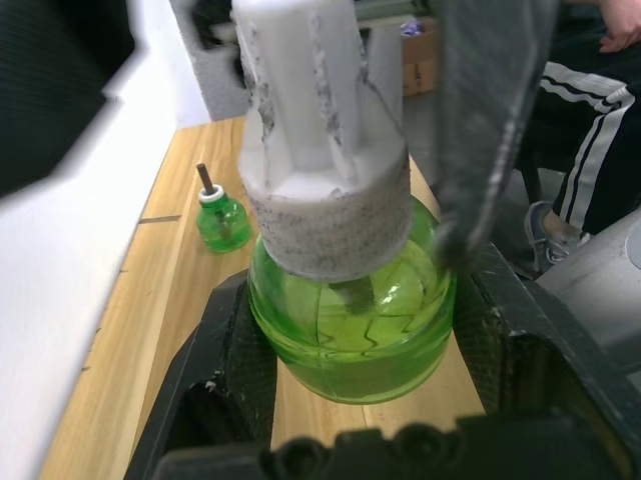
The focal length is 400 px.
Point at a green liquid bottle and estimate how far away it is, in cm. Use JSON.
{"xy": [318, 327], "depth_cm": 7.0}
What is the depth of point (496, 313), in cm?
6.4
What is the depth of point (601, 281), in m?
0.270
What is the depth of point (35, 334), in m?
0.296
